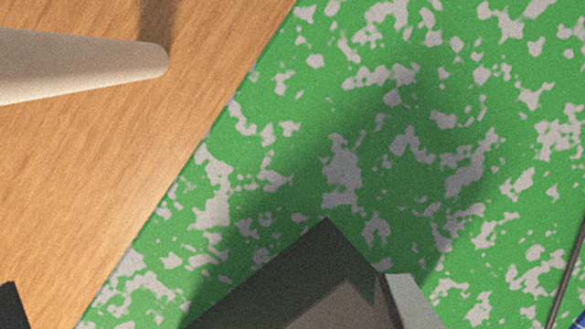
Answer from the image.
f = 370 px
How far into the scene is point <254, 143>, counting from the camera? approx. 176 millimetres
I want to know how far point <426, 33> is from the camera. approx. 165 millimetres
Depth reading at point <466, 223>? approx. 194 millimetres
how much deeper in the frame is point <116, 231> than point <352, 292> approx. 984 millimetres
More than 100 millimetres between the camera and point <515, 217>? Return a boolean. true
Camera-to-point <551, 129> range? approx. 181 millimetres
